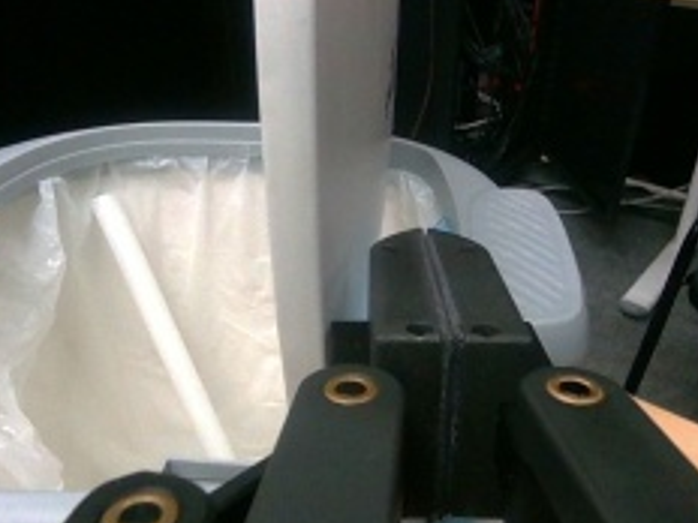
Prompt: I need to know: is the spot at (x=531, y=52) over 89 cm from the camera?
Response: Yes.

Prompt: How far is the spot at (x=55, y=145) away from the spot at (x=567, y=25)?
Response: 191.7 cm.

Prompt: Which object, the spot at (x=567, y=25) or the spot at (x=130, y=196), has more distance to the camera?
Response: The spot at (x=567, y=25).

